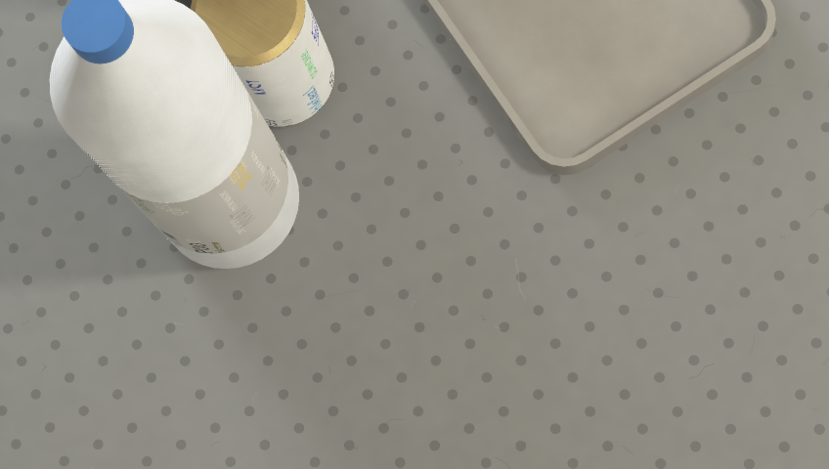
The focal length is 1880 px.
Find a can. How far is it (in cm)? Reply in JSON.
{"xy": [274, 54], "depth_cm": 105.3}
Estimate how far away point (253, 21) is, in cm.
105.6
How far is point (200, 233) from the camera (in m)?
1.06
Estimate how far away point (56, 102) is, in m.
0.93
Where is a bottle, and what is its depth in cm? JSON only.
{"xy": [173, 128], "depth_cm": 91.6}
